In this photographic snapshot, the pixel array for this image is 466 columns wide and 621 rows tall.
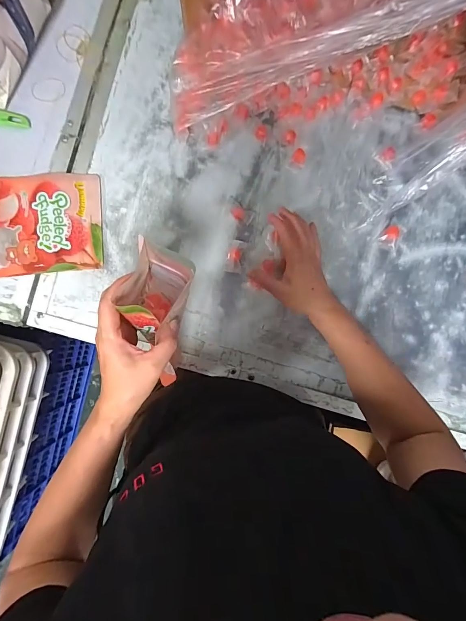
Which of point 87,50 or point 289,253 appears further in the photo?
point 87,50

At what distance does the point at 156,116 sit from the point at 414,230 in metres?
0.47

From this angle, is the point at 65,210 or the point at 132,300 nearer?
the point at 132,300

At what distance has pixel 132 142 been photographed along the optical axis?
1.784ft

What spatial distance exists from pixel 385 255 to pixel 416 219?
0.09 meters

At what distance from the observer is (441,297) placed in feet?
1.82

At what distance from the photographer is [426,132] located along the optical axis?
546 millimetres

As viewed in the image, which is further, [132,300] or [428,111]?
[428,111]

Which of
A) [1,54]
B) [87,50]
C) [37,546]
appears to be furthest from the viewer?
[87,50]

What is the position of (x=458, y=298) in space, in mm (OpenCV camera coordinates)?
(376, -19, 557)

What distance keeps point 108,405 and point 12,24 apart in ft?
1.81

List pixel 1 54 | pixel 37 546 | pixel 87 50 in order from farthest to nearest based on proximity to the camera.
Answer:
1. pixel 87 50
2. pixel 1 54
3. pixel 37 546

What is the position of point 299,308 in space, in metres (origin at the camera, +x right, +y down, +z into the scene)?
(0.097, -0.003, 0.480)

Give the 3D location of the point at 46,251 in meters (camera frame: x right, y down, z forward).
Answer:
(-0.302, -0.094, 0.514)

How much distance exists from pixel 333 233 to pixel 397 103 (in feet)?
0.80

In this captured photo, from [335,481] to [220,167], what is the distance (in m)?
0.55

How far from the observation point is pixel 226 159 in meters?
0.55

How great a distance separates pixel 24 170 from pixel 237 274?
39.8 centimetres

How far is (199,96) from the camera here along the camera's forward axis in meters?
0.51

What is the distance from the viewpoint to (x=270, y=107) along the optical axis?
54.9 cm

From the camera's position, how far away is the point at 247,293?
532 mm

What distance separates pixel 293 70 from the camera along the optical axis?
1.585 feet

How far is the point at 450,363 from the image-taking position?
546 mm
